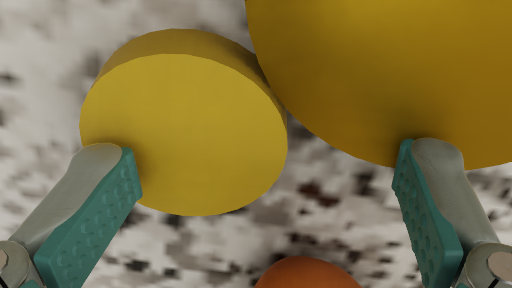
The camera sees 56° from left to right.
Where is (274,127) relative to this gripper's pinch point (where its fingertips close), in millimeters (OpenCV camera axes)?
(4, -8, -9)

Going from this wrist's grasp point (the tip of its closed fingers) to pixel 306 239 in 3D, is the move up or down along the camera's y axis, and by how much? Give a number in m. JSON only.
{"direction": "down", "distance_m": 0.027}

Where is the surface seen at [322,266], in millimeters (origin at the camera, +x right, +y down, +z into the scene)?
(21, 38, 148)

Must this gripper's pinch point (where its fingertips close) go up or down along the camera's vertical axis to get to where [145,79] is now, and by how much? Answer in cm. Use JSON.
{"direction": "up", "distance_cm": 1.8}

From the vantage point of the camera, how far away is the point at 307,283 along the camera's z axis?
14.1cm

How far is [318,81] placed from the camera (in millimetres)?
107

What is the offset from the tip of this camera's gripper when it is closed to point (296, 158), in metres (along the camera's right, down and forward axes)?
(0.011, 0.000, 0.013)

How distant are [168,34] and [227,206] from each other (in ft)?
0.158

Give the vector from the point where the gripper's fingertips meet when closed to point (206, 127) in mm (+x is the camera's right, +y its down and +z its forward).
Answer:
(-11, -8, -8)

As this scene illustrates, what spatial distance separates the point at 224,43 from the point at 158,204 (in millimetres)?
48

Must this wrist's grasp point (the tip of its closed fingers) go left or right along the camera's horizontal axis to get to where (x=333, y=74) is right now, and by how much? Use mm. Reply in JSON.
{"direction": "right", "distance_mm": 17}

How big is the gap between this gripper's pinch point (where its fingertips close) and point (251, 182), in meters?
0.007

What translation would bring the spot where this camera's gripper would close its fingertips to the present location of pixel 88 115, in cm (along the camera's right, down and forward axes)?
(-3.9, -1.1, -0.9)

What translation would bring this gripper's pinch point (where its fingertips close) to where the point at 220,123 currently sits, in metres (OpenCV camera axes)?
(-0.008, -0.009, -0.009)

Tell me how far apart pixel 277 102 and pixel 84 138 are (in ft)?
0.155

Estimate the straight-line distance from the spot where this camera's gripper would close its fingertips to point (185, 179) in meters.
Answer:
0.019

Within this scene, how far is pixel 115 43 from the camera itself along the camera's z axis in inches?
4.43

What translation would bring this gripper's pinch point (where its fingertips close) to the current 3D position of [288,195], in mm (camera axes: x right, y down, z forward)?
(10, 11, 22)

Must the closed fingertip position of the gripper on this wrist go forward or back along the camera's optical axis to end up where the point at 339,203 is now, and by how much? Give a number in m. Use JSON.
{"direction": "forward", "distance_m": 0.023}

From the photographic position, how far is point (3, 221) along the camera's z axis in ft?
0.506
